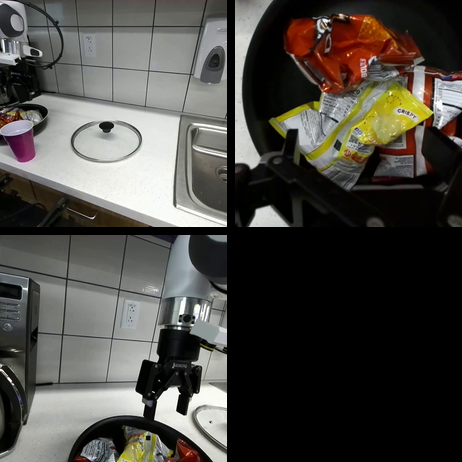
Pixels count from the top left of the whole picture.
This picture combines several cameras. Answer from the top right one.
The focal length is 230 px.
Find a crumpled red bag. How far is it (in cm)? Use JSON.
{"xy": [347, 47], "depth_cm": 21.0}
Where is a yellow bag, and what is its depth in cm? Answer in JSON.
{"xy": [366, 126], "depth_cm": 24.8}
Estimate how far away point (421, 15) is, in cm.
26.8
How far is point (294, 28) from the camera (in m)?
0.212
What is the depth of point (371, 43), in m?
0.208
